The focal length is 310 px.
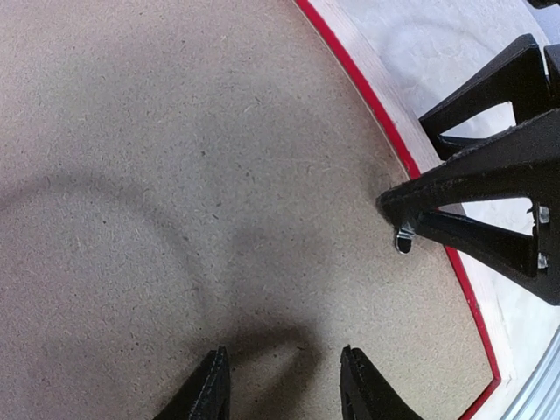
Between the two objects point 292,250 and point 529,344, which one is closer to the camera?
point 292,250

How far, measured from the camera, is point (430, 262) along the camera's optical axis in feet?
0.42

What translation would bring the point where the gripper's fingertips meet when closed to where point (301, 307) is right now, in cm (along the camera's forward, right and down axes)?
(1.4, 0.6, -1.6)

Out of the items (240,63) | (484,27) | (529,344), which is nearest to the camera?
(240,63)

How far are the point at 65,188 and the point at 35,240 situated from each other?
0.02 meters

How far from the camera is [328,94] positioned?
0.13 m

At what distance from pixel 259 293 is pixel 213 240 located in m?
0.02

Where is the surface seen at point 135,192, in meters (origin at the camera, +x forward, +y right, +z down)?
(0.098, -0.050, -0.006)

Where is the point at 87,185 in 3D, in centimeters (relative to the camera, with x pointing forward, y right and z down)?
(9.3, -6.7, -0.9)

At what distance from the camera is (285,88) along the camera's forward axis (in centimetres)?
12.1

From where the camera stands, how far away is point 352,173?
12.3cm

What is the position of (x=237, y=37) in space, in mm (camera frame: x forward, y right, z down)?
(119, -19, -75)

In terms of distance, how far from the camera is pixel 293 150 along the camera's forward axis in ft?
0.39

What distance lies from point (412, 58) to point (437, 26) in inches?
2.07

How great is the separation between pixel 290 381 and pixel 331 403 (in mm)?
22

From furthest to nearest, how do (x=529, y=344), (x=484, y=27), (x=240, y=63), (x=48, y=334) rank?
(x=484, y=27) → (x=529, y=344) → (x=240, y=63) → (x=48, y=334)

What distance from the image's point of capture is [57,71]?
0.306ft

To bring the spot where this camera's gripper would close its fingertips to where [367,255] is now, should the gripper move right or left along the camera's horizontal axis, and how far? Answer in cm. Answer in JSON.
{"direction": "right", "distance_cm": 3.4}

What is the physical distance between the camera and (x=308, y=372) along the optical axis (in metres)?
0.10

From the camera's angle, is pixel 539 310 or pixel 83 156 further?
pixel 539 310

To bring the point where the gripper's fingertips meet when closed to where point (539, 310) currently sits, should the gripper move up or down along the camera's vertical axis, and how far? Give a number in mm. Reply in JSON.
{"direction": "down", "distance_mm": 24}

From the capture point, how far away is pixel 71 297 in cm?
8.5

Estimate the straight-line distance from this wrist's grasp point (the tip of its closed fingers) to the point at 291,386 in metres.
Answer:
0.02

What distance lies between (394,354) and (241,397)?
6.6cm

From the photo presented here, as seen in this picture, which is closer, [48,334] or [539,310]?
[48,334]

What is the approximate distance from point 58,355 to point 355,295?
4.48 inches

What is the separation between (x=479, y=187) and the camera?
0.08 metres
